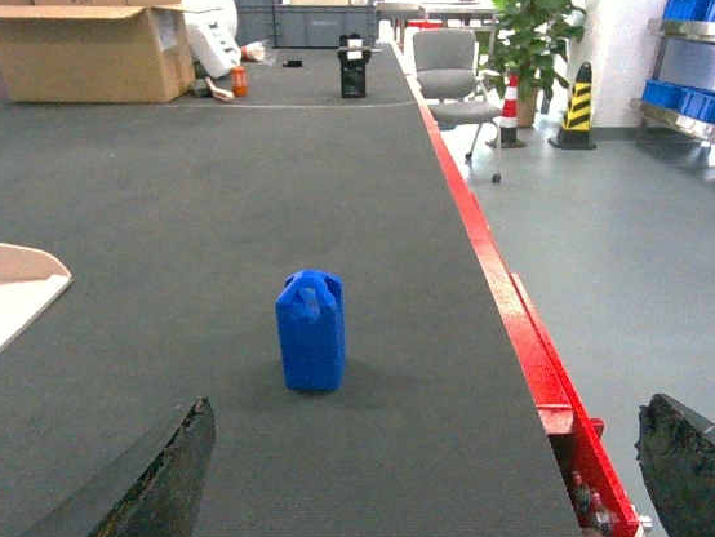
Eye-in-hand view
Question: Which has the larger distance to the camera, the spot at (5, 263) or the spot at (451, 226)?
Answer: The farther one is the spot at (451, 226).

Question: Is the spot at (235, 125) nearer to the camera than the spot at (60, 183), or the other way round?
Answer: The spot at (60, 183) sits closer.

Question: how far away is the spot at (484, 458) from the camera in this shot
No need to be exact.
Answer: Depth: 0.35 m.

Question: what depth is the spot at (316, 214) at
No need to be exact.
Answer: The depth is 0.77 m.

